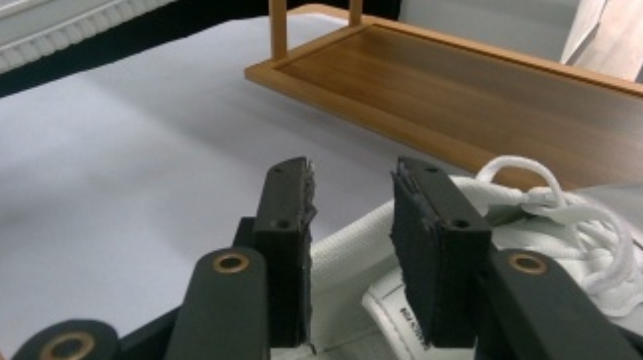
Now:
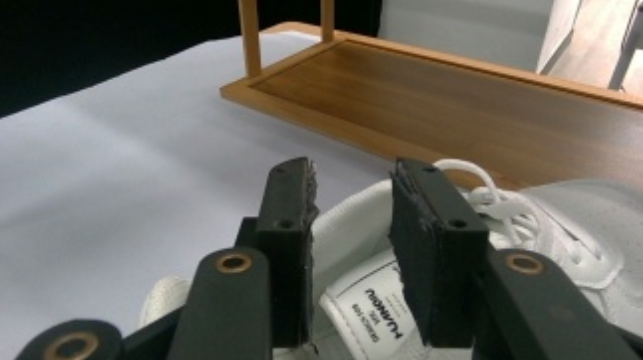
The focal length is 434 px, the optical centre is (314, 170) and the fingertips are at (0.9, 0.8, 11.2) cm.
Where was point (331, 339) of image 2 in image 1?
[368, 341]
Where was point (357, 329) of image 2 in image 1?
[406, 334]
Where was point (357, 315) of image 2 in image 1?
[406, 319]
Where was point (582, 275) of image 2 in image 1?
out of view
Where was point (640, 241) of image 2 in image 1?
out of view
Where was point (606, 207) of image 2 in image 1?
out of view
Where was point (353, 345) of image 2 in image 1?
[400, 349]
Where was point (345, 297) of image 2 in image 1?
[392, 299]
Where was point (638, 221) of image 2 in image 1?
out of view
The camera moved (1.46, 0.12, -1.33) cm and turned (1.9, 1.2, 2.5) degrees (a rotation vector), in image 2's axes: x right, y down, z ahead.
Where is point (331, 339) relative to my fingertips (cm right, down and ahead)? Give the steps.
Match in image 1: (368, 341)
Lens distortion: small
Without the rotation = (368, 341) rotated by (-1.9, -1.2, -2.5) degrees = (367, 355)
Parallax in x = 367 - 331 = 36 px
Pixels from centre = 367 - 314 = 53 px
Depth = (focal length × move right - pixels from centre × move ahead) / parallax = (434 × 1.46 - 53 × (-1.33)) / 36 = (633.64 - (-70.49)) / 36 = 704.13 / 36 = 19.6 cm
Right of the camera = (x - centre x) × depth / focal length = (331 - 314) × 19.6 / 434 = 0.8 cm
Down from the camera = (y - centre y) × depth / focal length = (339 - 170) × 19.6 / 434 = 7.6 cm
Offset = (right, down, depth) - fingertips = (0.8, 7.6, 19.6) - (0.9, 0.8, 11.2) = (-0.1, 6.8, 8.4) cm
If I closed now, would that point be between the fingertips? no
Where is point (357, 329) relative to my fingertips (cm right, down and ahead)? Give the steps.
Match in image 1: (406, 334)
Lens distortion: small
Without the rotation = (406, 334) rotated by (-1.9, -1.2, -2.5) degrees = (405, 346)
Parallax in x = 405 - 357 = 48 px
Pixels from centre = 405 - 314 = 91 px
Depth = (focal length × move right - pixels from centre × move ahead) / parallax = (434 × 1.46 - 91 × (-1.33)) / 48 = (633.64 - (-121.03)) / 48 = 754.67 / 48 = 15.7 cm
Right of the camera = (x - centre x) × depth / focal length = (357 - 314) × 15.7 / 434 = 1.6 cm
Down from the camera = (y - centre y) × depth / focal length = (329 - 170) × 15.7 / 434 = 5.8 cm
Offset = (right, down, depth) - fingertips = (1.6, 5.8, 15.7) - (0.9, 0.8, 11.2) = (0.7, 5.0, 4.5) cm
If I closed now, would that point be between the fingertips? no
